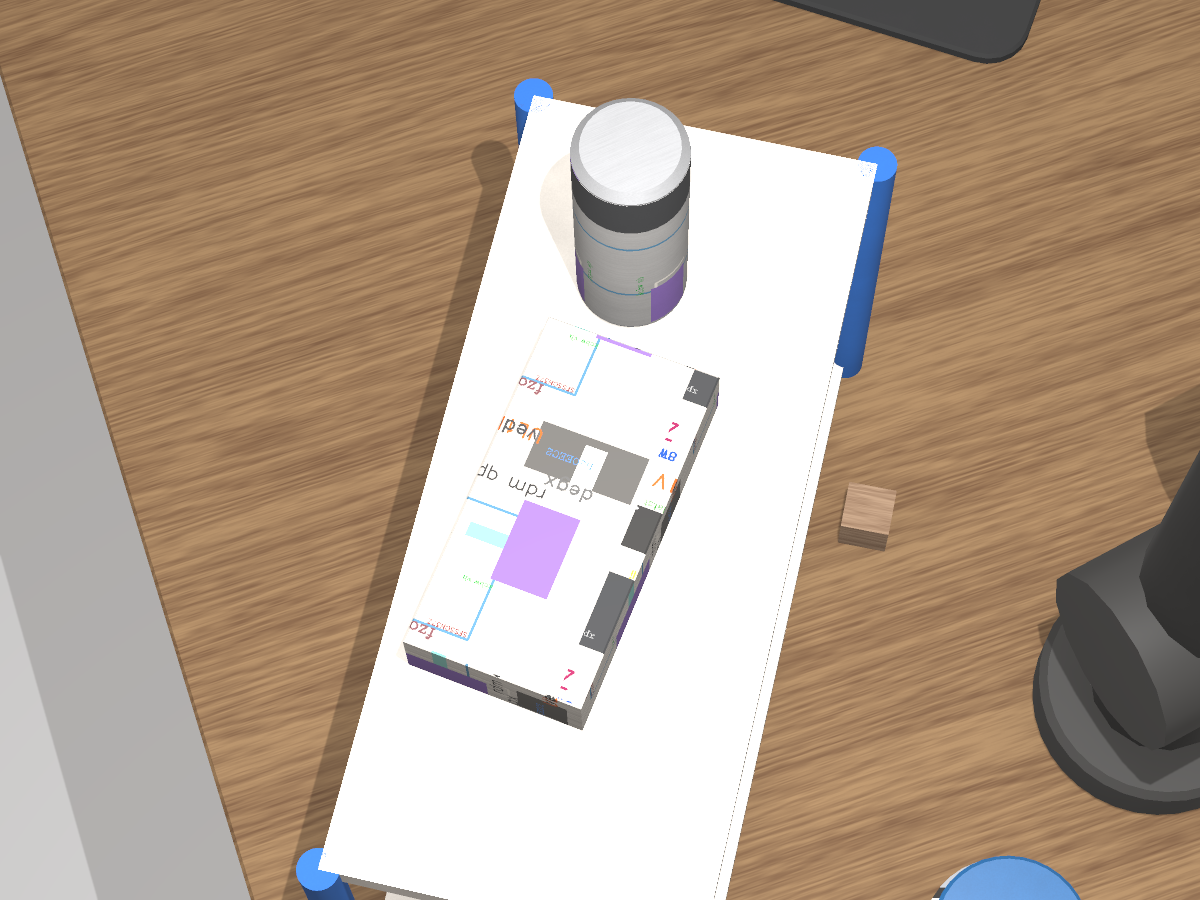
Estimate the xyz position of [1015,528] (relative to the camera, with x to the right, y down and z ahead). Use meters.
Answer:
(0.230, 0.044, 1.535)

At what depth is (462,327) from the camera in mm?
1586

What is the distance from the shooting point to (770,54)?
1.651 metres

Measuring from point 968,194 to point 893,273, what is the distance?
6.8cm

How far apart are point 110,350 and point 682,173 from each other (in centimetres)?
49.7

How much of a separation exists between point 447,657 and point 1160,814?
44.9 cm

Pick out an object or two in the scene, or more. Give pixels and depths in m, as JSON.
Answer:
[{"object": "can", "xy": [631, 210], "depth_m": 1.206}, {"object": "block", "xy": [867, 516], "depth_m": 1.510}]

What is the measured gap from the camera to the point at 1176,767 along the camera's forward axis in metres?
1.446

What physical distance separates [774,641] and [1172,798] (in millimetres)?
225

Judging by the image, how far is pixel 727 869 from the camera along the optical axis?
1.450 meters

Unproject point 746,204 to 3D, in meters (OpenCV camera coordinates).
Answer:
(0.071, -0.119, 1.347)

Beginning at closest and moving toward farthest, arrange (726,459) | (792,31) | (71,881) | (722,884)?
(726,459) → (722,884) → (792,31) → (71,881)

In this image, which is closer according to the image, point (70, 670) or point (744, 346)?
point (744, 346)

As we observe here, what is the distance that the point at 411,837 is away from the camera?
123.0 cm

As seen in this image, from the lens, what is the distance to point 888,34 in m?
1.651

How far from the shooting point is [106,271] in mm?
1603

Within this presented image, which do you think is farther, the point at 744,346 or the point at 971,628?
the point at 971,628

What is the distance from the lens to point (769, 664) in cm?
149.2
